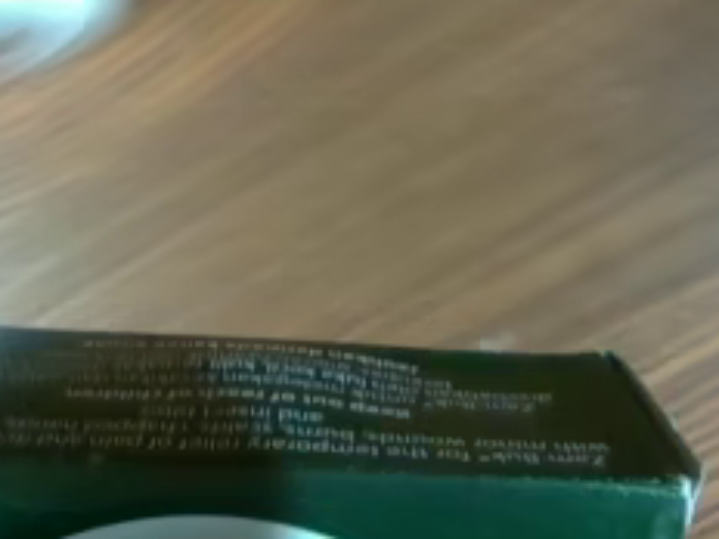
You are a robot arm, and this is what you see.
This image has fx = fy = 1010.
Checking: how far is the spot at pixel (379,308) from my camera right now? 10.1 inches.
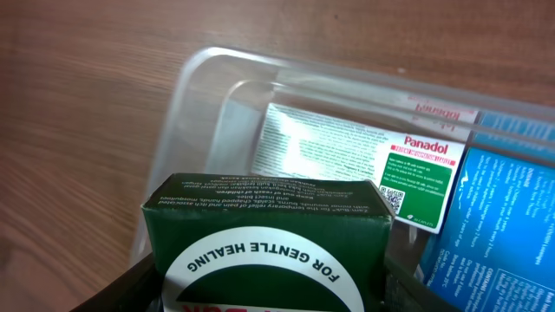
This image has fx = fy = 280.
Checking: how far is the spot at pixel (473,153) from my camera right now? 5.9 inches.
